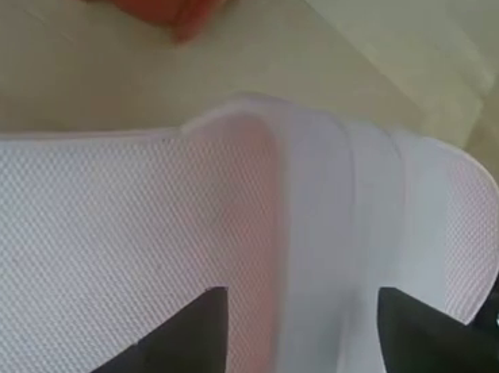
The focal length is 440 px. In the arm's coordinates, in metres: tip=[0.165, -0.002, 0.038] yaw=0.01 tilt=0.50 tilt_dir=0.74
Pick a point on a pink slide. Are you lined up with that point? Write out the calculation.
Pink slide: at (33, 243)
Spot straight below the gripper: (315, 305)
Gap right in the picture ~ -0.068 m
Gap up in the picture ~ 0.014 m
Picture right, in the arm's axes = (cos(yaw), sin(yaw)) = (cos(0.01), sin(0.01)) = (1.000, 0.010)
Picture up, in the arm's axes = (-sin(yaw), cos(yaw)) = (-0.010, 1.000)
Move = gap right * picture right + gap up * picture up = -0.068 * (1.000, 0.010) + 0.014 * (-0.010, 1.000) = (-0.068, 0.013) m
Target = tip + move = (0.165, -0.002) + (-0.068, 0.013) = (0.097, 0.011) m
Length of the move = sqrt((-0.068)**2 + 0.013**2) = 0.069 m
Lined up (within 0.02 m)? 0.069 >= 0.02, so no
